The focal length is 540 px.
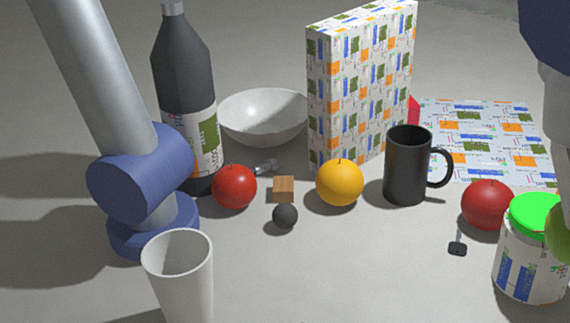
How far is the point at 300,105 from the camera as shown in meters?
1.047

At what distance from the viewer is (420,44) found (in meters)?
1.385

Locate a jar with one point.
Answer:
(529,253)

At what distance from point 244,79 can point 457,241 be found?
667 millimetres

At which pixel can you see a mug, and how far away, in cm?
[410,165], 79.7 cm

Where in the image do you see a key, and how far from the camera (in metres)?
(457, 245), 0.760 metres

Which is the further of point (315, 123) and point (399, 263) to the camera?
point (315, 123)

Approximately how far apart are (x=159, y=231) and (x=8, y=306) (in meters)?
0.213

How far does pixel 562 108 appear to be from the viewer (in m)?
0.420

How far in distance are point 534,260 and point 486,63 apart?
75.3cm

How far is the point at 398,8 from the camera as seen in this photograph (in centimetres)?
83.9

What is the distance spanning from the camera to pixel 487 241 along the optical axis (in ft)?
2.521

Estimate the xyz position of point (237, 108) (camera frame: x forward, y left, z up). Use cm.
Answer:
(106.5, 9.3, 10.4)

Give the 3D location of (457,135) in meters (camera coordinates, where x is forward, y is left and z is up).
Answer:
(1.008, -0.322, 0.049)

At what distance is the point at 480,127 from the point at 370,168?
25.6cm

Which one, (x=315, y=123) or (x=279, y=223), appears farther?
(x=315, y=123)

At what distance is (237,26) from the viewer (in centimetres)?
155.6

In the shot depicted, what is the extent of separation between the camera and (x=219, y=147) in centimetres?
87.1

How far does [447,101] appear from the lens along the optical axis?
112.1cm
